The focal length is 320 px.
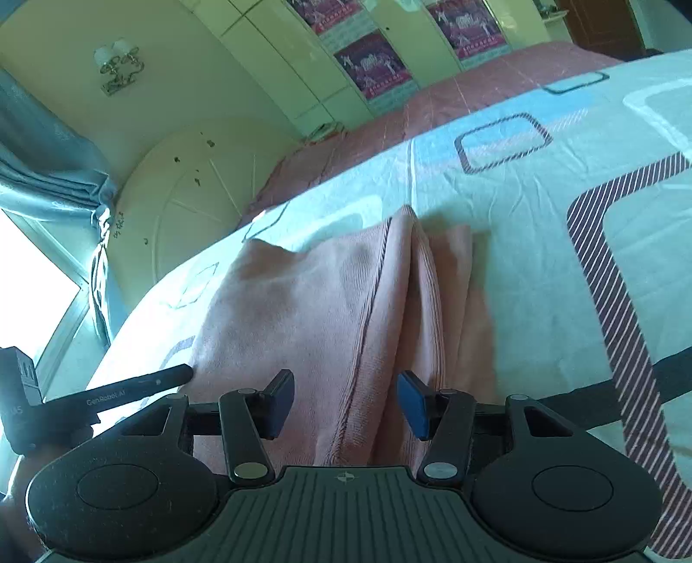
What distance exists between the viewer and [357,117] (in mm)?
2208

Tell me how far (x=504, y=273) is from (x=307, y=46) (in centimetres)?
243.7

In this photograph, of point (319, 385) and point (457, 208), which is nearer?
point (319, 385)

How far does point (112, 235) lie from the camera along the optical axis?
102.2 cm

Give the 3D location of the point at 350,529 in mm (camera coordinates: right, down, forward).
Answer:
(1, 37, 42)

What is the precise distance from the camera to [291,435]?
171 mm

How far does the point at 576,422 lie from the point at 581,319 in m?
0.061

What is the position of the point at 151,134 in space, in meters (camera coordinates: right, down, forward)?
(-0.997, -0.836, 1.269)

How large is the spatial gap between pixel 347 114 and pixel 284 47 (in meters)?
0.744

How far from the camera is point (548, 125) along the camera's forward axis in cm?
26.7

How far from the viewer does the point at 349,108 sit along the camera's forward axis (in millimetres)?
2165

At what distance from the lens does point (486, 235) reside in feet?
0.776

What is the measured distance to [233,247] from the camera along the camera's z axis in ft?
1.989

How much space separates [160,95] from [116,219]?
2.858 ft

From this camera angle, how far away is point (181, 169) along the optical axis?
1.362 m

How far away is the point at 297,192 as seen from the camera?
1506 millimetres

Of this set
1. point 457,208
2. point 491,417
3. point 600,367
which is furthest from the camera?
point 457,208

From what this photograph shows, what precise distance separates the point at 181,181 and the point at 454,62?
1.912 meters

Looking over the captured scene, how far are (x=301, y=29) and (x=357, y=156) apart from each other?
1310mm

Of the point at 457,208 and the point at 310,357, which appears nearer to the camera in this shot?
the point at 310,357

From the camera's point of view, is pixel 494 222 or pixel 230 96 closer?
pixel 494 222

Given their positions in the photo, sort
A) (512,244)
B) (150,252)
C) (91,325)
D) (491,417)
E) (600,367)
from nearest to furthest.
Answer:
(491,417) → (600,367) → (512,244) → (91,325) → (150,252)

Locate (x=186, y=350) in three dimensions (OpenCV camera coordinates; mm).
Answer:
(-237, 75, 433)
